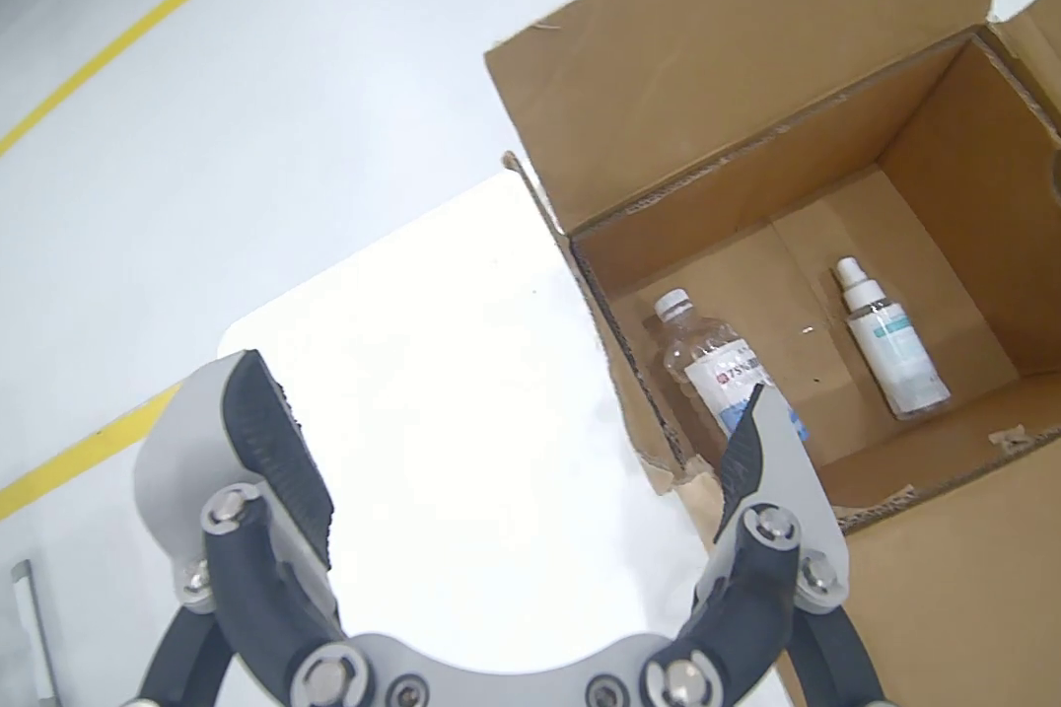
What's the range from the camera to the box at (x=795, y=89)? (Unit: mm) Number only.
277
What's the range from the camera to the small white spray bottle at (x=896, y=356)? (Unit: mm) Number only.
362
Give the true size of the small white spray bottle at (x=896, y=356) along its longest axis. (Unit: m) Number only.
0.139
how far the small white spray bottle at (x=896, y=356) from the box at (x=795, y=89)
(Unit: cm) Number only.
22.6
